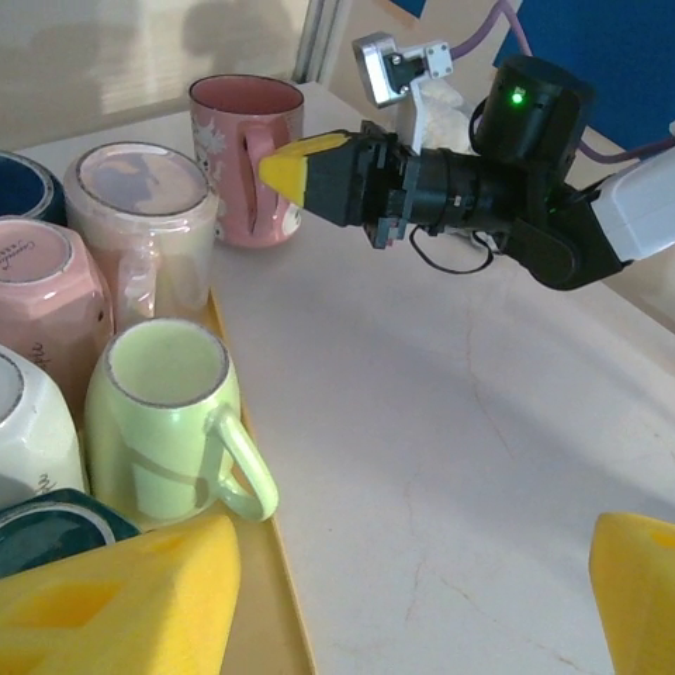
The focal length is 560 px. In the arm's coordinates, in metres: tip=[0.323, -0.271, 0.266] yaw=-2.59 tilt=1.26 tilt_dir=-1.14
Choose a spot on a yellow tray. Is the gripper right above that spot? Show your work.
Yellow tray: pixel (269, 640)
Where the gripper would land: below the image
Offset right in the image ≈ 0.006 m
Offset up in the image ≈ 0.054 m
Image right, in the arm's axes = (cos(yaw), sin(yaw)) = (cos(-2.59), sin(-2.59)) = (-0.852, -0.524)
Image up, in the arm's axes = (-sin(yaw), cos(yaw)) = (0.524, -0.852)
Move = offset right × image right + offset up × image up = 0.006 × (-0.852, -0.524) + 0.054 × (0.524, -0.852) = (0.023, -0.049) m
Goal = tip + move = (0.323, -0.271) + (0.023, -0.049) = (0.346, -0.320) m
Length of the move = √(0.023² + (-0.049)²) = 0.054 m
Lined up (within 0.02 m)? 0.054 ≥ 0.02, so no
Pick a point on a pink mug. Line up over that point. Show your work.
Pink mug: pixel (31, 291)
Where the gripper would land: below the image
Offset right in the image ≈ -0.143 m
Offset up in the image ≈ 0.156 m
Image right, in the arm's axes = (cos(yaw), sin(yaw)) = (cos(-2.59), sin(-2.59)) = (-0.852, -0.524)
Image up, in the arm's axes = (-sin(yaw), cos(yaw)) = (0.524, -0.852)
Move = offset right × image right + offset up × image up = -0.143 × (-0.852, -0.524) + 0.156 × (0.524, -0.852) = (0.204, -0.058) m
Goal = tip + move = (0.323, -0.271) + (0.204, -0.058) = (0.527, -0.329) m
Length of the move = √(0.204² + (-0.058)²) = 0.212 m
Lined up already (within 0.02 m)? 0.212 ≥ 0.02, so no
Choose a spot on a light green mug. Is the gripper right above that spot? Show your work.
Light green mug: pixel (166, 435)
Where the gripper would land: below the image
Offset right in the image ≈ -0.066 m
Offset up in the image ≈ 0.110 m
Image right, in the arm's axes = (cos(yaw), sin(yaw)) = (cos(-2.59), sin(-2.59)) = (-0.852, -0.524)
Image up, in the arm's axes = (-sin(yaw), cos(yaw)) = (0.524, -0.852)
Move = offset right × image right + offset up × image up = -0.066 × (-0.852, -0.524) + 0.110 × (0.524, -0.852) = (0.114, -0.059) m
Goal = tip + move = (0.323, -0.271) + (0.114, -0.059) = (0.437, -0.330) m
Length of the move = √(0.114² + (-0.059)²) = 0.128 m
Lined up (within 0.02 m)? 0.128 ≥ 0.02, so no
